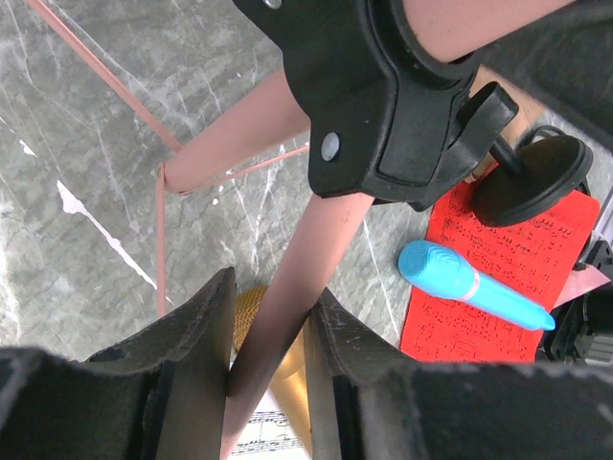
**I'd like the distance from the camera to the point at (382, 274). In centimeters, please. Round it. Number only.**
37

**Now find how far the point at (332, 106) is from the point at (352, 289). In centimeters, please. Round it. Number only.**
28

**distance camera the point at (565, 287)
In centimeters, please. Round it. Number only.**
51

**The point at (184, 278) — depth (centimeters)? Round it. Number only.**
28

**From the point at (184, 278), how far is the point at (382, 274) (centimeters)? Round it. Number only.**
18

**Could you tell me how far apart the point at (273, 105) and the point at (565, 287) really are (centimeters)? Round it. Number only.**
52

